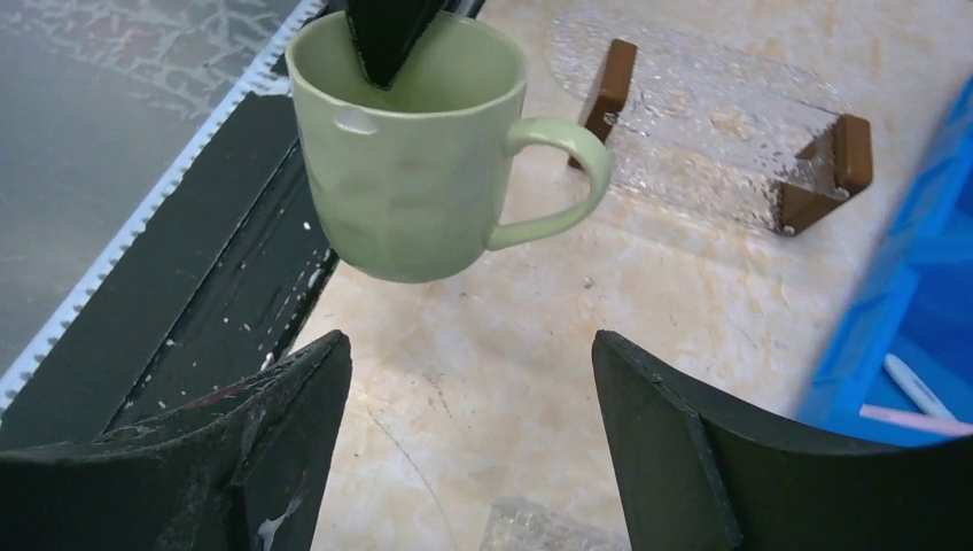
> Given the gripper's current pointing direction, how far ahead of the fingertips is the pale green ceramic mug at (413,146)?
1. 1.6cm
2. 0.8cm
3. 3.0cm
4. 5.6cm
4
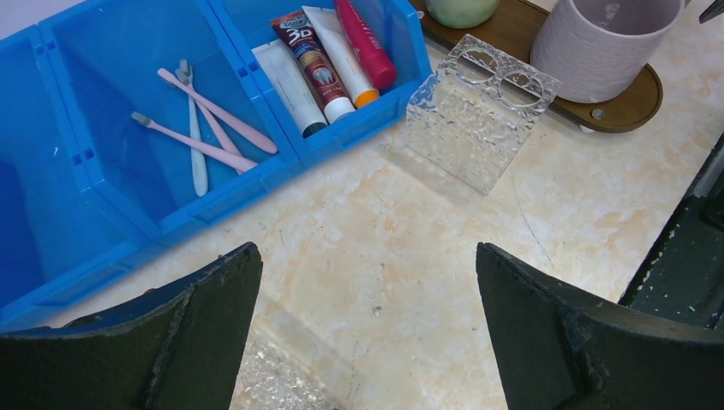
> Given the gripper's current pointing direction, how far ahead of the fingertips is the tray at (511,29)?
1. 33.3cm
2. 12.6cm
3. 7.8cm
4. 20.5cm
1
